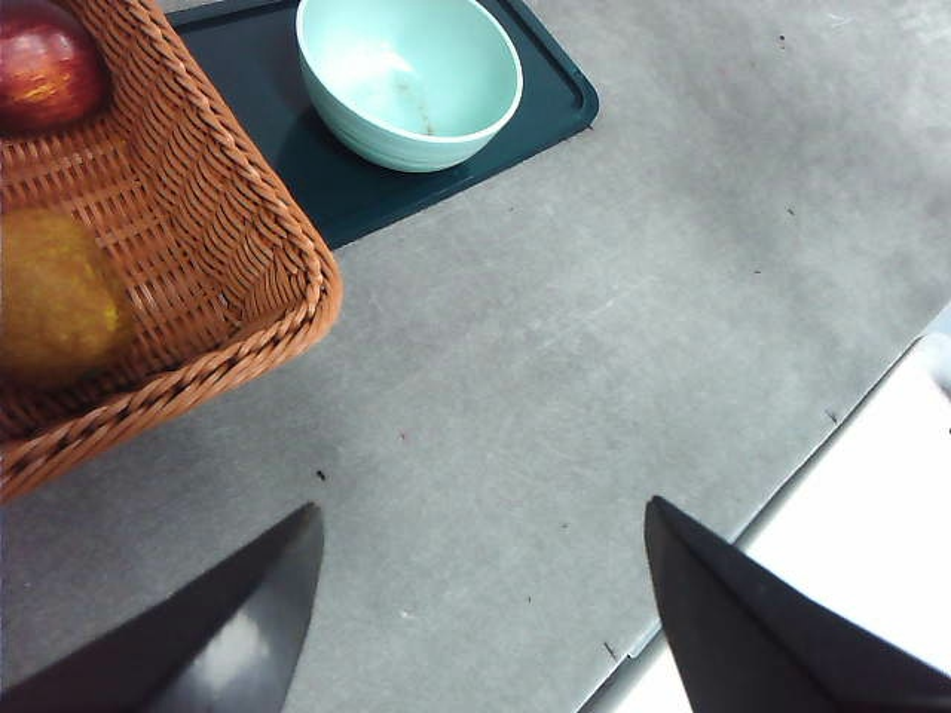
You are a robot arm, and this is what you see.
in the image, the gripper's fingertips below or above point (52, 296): Below.
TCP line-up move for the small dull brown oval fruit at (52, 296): 16 cm to the left, 1 cm up.
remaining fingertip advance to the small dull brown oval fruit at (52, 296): 13 cm.
